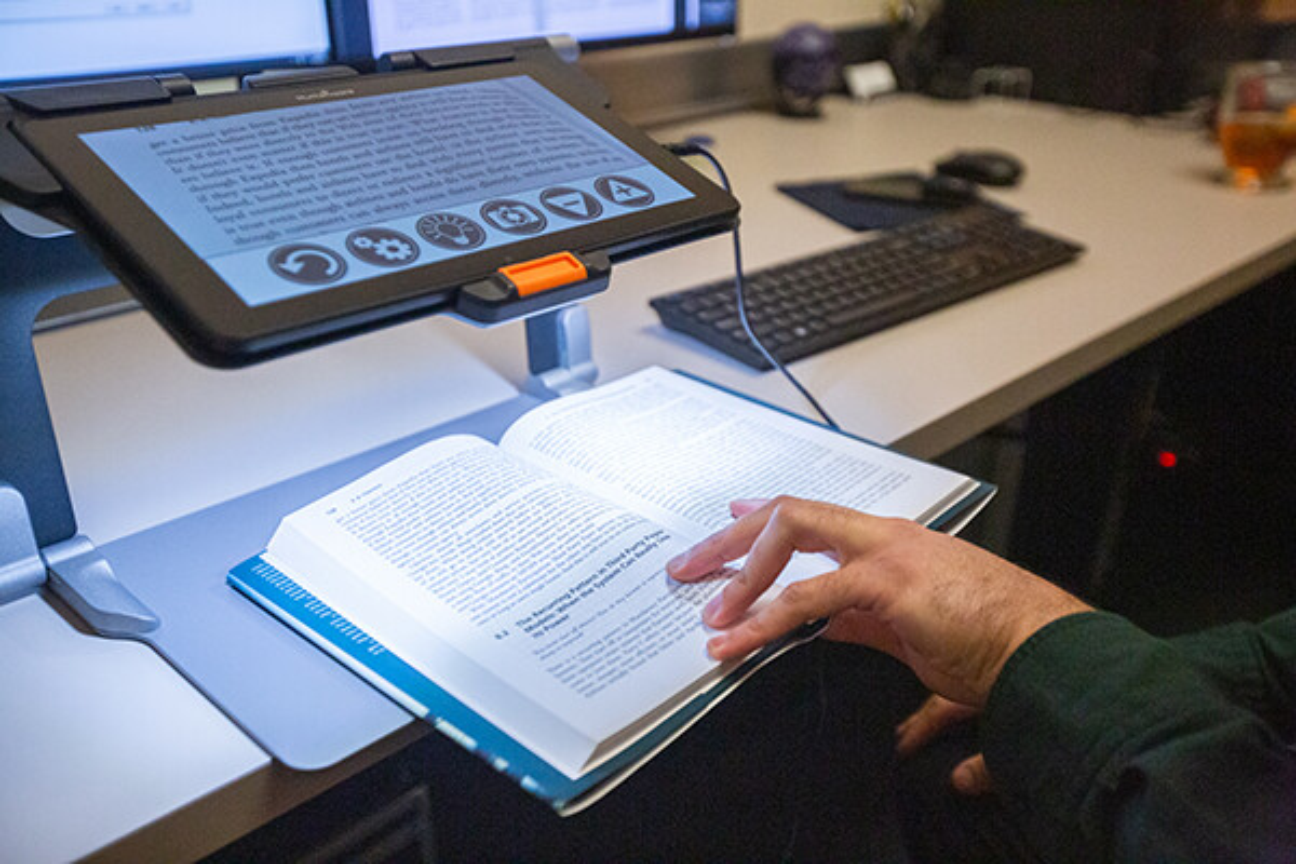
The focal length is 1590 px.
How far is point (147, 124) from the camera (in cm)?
76.4
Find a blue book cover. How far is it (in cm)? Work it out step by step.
Location: (495, 571)
Opposite edges: (294, 629), (988, 487)
Size in pixels = sqrt((988 - 294)^2 + (629 - 487)^2) = 708 px
Physical size ≈ 34.6 cm
Distance from the camera = focal length * physical size / size in pixels = 1590 * 34.6 / 708 = 77.7 cm
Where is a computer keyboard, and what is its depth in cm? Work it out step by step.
Location: (867, 286)
Opposite edges: (672, 329), (1078, 247)
Size in pixels = sqrt((1078 - 672)^2 + (329 - 247)^2) = 414 px
Physical size ≈ 28.8 cm
Distance from the camera = focal length * physical size / size in pixels = 1590 * 28.8 / 414 = 110.6 cm
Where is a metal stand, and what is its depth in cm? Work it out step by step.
Location: (560, 353)
Opposite edges: (551, 398), (564, 307)
Size in pixels = sqrt((564 - 551)^2 + (398 - 307)^2) = 92 px
Physical size ≈ 5.6 cm
Distance from the camera = focal length * physical size / size in pixels = 1590 * 5.6 / 92 = 96.8 cm
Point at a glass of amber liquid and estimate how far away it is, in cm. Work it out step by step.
Location: (1258, 124)
Opposite edges: (1253, 189), (1262, 61)
Size in pixels = sqrt((1262 - 1253)^2 + (189 - 61)^2) = 128 px
Physical size ≈ 11.3 cm
Distance from the camera = focal length * physical size / size in pixels = 1590 * 11.3 / 128 = 140.4 cm
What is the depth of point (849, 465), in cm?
86.7
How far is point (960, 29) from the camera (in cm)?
184.4
